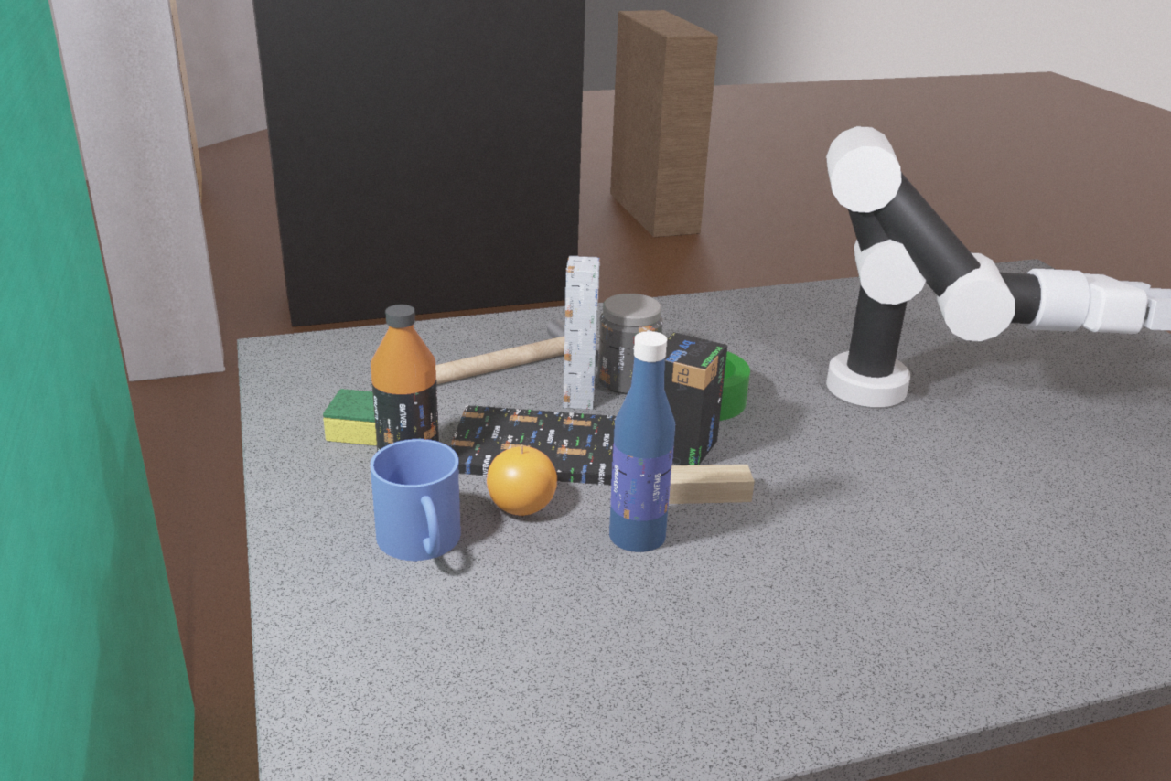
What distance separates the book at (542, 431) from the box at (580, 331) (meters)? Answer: From the book at (542, 431) to the box at (580, 331) it is 0.13 m.
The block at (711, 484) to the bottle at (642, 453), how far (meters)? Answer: The block at (711, 484) and the bottle at (642, 453) are 0.16 m apart.
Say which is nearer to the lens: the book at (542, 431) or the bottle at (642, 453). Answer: From the camera's viewpoint, the closer of the book at (542, 431) and the bottle at (642, 453) is the bottle.
